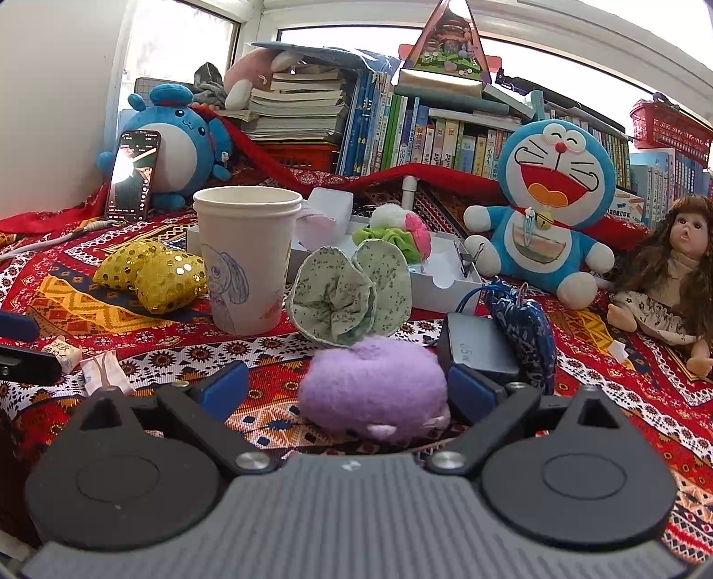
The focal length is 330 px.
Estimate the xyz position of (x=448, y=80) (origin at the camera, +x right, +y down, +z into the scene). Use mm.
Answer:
(174, -393, 526)

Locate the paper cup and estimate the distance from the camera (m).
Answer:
[246,263], 0.204 m

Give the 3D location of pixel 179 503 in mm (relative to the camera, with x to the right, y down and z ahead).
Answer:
(-29, 35, 41)

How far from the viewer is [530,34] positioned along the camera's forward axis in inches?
21.05

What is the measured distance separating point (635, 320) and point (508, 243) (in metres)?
0.21

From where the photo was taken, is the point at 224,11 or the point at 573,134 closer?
the point at 573,134

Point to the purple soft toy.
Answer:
[374, 387]

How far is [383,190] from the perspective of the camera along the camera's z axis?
1.888 ft

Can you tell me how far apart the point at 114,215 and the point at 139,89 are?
313 millimetres

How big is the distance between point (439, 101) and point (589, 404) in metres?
0.60

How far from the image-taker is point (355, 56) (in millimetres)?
469

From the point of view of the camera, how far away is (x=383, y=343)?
0.19 metres

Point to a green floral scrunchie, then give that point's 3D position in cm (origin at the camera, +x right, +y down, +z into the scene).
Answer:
(352, 297), at (-0.3, 0.5, 22.9)

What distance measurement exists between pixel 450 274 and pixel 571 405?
0.34 m

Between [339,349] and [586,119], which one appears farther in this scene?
[586,119]

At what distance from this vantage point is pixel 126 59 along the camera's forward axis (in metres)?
0.43

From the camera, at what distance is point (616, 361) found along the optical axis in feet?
0.82

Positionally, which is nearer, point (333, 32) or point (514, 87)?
point (514, 87)

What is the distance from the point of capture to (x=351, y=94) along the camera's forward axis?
0.55 meters

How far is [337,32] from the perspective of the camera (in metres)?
0.71

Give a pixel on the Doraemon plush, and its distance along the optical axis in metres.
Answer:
(547,209), 0.371 metres
